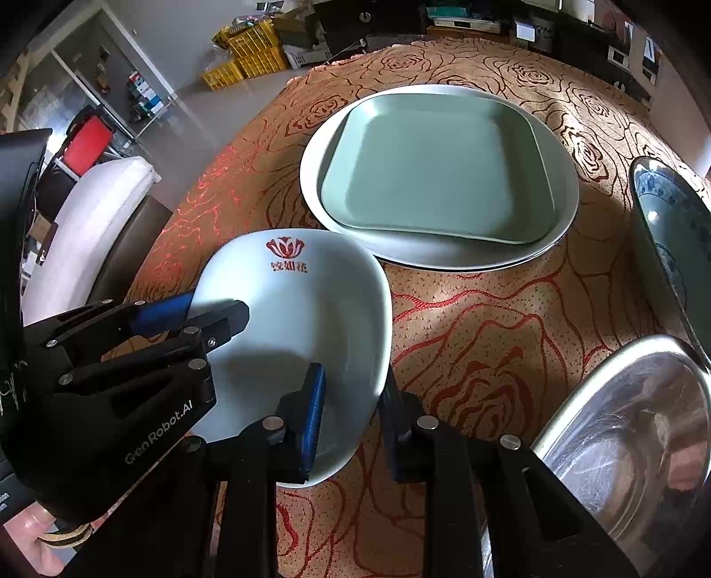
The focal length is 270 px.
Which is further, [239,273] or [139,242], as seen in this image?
[139,242]

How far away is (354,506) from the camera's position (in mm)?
109

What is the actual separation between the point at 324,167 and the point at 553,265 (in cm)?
15.1

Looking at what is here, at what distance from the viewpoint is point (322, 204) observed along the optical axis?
144mm

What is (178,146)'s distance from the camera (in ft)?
4.523

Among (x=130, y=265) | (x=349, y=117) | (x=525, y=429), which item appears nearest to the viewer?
(x=525, y=429)

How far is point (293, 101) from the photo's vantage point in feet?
0.849

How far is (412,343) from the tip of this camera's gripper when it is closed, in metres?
0.035

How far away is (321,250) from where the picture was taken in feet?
0.445

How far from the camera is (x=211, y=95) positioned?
1594 millimetres

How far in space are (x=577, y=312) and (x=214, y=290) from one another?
207 mm

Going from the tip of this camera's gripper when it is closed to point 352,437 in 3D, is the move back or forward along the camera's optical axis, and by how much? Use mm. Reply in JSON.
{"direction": "back", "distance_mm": 31}

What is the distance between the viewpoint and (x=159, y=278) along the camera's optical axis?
0.207 metres

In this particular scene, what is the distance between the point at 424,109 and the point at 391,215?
106 millimetres

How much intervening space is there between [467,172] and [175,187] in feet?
4.887

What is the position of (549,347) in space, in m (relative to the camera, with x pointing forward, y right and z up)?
(0.110, 0.104, -0.024)

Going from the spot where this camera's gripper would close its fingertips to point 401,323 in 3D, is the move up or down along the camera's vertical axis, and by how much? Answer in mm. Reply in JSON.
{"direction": "up", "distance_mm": 25}

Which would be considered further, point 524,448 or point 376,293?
point 376,293

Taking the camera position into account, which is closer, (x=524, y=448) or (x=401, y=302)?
(x=524, y=448)

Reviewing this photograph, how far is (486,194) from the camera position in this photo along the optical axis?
14.0 centimetres

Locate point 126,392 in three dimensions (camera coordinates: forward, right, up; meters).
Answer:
(0.062, -0.070, -0.029)

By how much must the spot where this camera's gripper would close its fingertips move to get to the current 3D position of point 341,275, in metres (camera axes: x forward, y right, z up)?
(0.003, -0.004, 0.049)

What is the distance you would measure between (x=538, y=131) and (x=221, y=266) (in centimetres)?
22.6

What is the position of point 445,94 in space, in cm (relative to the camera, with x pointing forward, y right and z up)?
(15.9, 7.7, 16.3)

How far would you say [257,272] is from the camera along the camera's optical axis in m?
0.150

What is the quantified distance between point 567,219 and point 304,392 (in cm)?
14.6

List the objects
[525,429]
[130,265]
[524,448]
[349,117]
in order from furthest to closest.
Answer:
[130,265] > [349,117] > [525,429] > [524,448]
